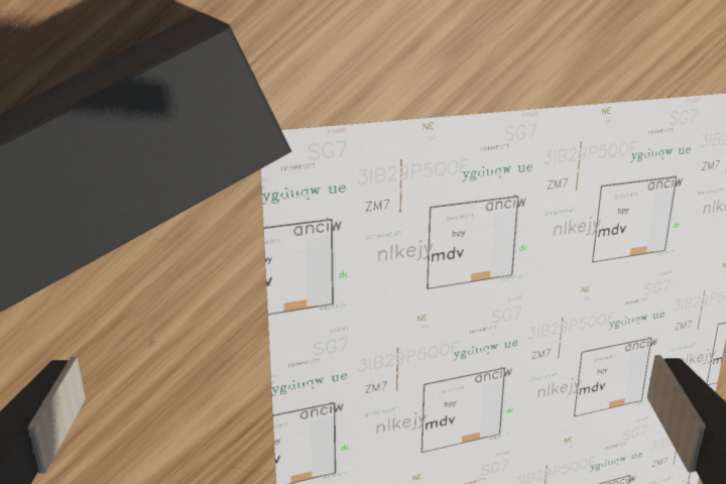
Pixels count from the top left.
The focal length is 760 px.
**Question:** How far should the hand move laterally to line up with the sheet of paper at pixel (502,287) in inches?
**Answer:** right 2.1 in

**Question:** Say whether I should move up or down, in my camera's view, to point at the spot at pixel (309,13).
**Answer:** up

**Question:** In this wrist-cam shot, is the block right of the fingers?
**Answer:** no

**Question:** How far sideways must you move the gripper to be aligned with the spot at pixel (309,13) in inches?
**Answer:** left 0.7 in

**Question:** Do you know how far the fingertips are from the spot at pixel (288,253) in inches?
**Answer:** 5.8 in

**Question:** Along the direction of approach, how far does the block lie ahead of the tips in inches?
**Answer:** 3.2 in

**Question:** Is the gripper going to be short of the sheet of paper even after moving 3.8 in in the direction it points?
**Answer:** yes

